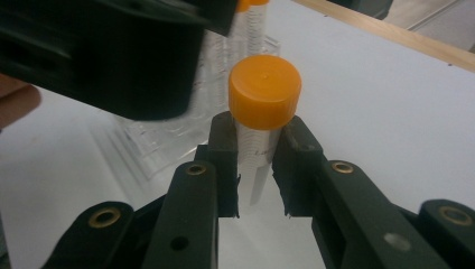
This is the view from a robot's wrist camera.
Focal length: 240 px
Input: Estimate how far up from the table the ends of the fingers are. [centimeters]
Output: 9.8 cm
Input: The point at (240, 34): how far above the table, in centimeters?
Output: 8.6 cm
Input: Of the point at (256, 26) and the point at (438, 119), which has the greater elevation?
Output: the point at (256, 26)
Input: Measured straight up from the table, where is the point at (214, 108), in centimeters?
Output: 3.1 cm
